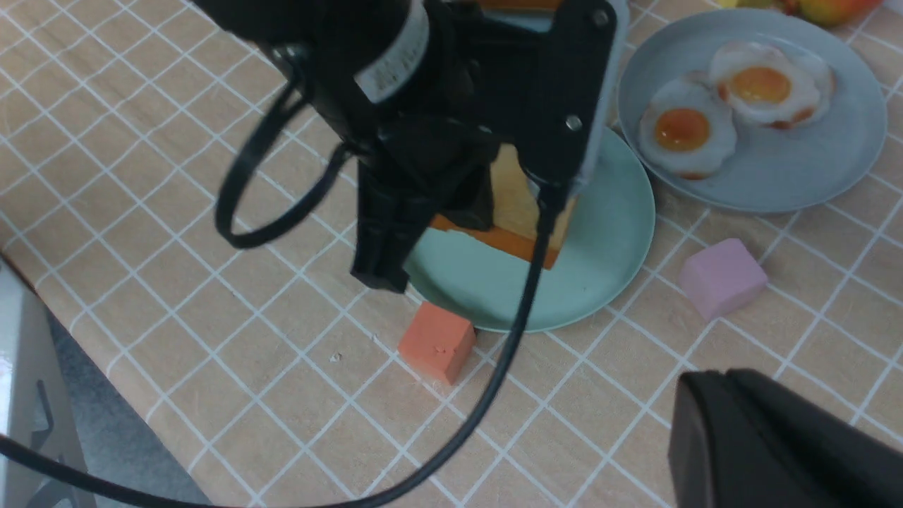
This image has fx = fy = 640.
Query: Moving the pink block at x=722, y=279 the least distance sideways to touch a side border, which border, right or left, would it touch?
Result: right
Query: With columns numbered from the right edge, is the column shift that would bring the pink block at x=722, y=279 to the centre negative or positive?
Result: positive
